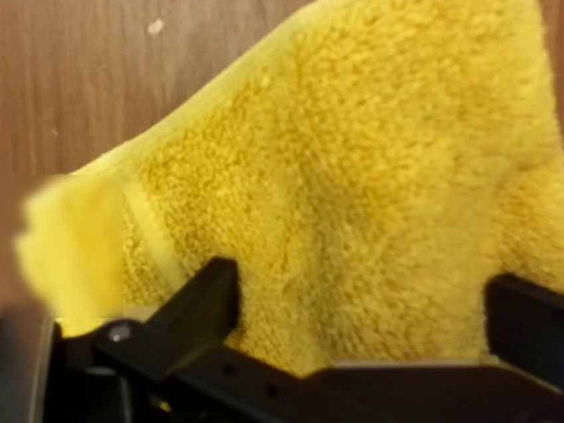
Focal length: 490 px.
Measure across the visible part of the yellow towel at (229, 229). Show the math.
Real span: about 16.5 cm
Opposite edges: (38, 292), (556, 122)
Apparent span = sqrt((556 - 38)^2 + (292 - 122)^2) = 545 px
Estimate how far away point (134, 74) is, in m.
0.158
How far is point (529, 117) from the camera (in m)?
0.129
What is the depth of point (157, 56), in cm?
15.7
